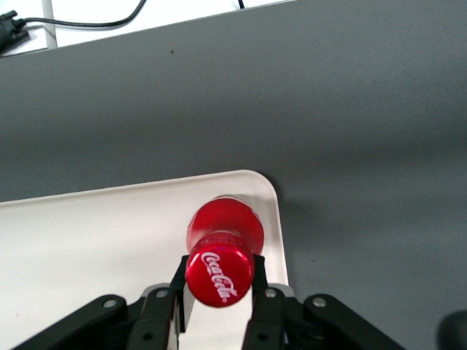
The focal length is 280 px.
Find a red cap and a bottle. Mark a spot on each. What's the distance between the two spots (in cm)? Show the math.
Red cap: at (221, 262), depth ~ 10.8 cm
Bottle: at (224, 232), depth ~ 12.1 cm
Difference across the image ~ 0.9 cm
Depth difference = 12.1 - 10.8 = 1.3 cm
Total distance = sqrt(difference across the image**2 + depth difference**2) = sqrt(0.9**2 + 1.3**2) = 1.6 cm
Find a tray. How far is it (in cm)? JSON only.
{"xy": [74, 248], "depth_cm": 30.2}
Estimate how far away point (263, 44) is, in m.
0.30
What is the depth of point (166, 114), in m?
0.31
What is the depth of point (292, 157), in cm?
29.3
